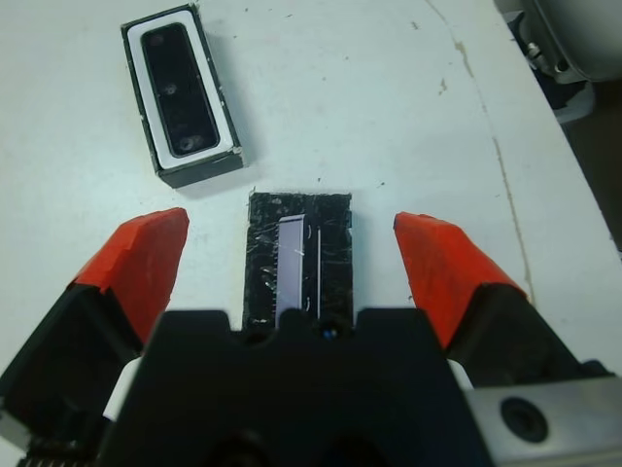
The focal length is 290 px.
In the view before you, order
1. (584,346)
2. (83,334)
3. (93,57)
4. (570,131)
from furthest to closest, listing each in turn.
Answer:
(570,131) → (93,57) → (584,346) → (83,334)

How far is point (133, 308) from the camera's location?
82 millimetres

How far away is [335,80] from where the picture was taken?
195mm

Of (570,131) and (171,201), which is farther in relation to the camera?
(570,131)

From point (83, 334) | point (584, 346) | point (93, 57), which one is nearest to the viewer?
point (83, 334)

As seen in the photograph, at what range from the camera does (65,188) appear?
7.56 inches

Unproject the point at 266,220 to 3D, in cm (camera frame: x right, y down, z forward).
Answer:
(-1.3, -1.3, 15.3)

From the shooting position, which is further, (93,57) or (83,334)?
(93,57)

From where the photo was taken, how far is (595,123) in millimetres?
265

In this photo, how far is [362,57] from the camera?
0.197 meters

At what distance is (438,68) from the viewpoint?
0.632 ft

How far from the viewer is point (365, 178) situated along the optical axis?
183 millimetres

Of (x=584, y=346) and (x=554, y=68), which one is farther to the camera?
(x=554, y=68)

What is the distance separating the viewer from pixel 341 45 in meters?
0.199

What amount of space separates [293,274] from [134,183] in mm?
125

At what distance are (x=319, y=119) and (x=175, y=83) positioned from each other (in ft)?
0.298

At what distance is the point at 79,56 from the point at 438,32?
25.5 cm

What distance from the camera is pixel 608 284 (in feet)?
0.540

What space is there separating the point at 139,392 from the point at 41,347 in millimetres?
29

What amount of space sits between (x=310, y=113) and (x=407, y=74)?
7.0cm

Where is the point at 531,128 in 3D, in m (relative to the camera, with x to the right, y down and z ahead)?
(0.151, -0.074, 0.183)

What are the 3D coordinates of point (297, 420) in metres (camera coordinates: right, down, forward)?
(0.001, 0.025, 0.042)

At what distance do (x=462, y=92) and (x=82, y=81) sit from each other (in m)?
0.261
